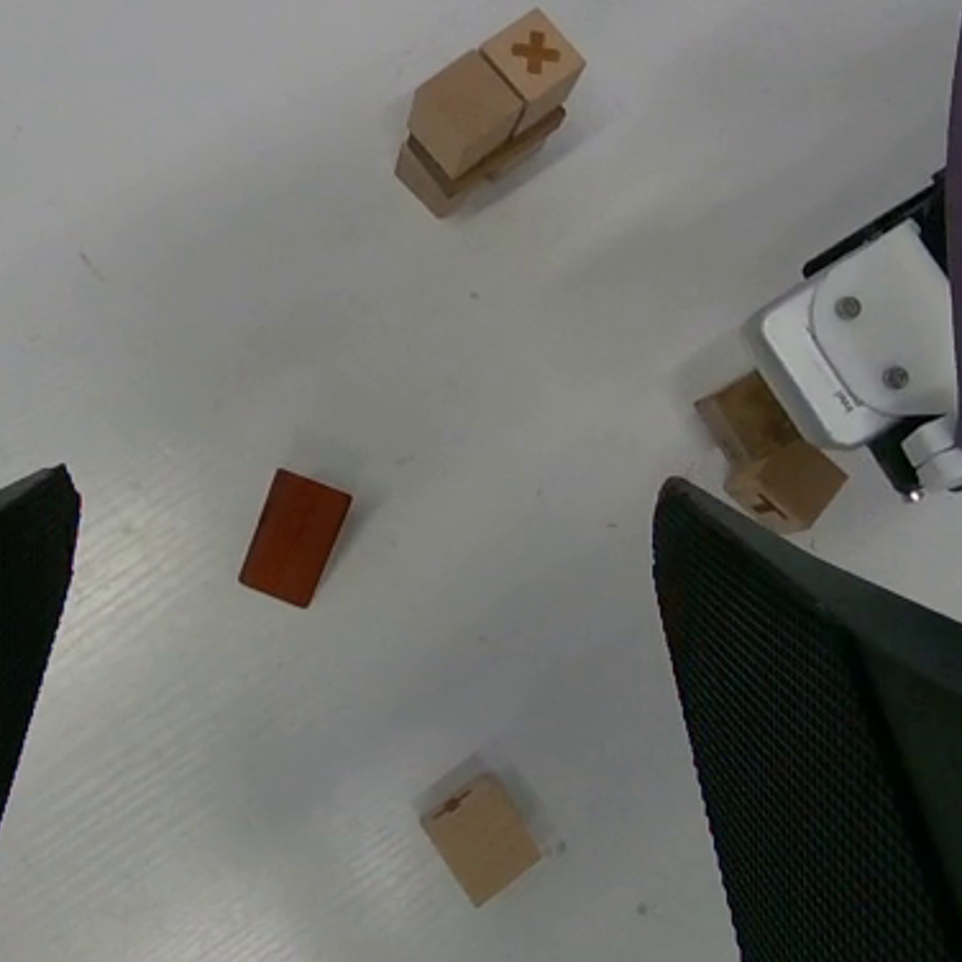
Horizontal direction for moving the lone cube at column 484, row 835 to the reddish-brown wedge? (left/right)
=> left
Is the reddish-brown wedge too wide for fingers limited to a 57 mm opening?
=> nope
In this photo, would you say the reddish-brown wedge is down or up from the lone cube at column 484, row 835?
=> up
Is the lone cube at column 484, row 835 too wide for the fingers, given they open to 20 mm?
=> yep
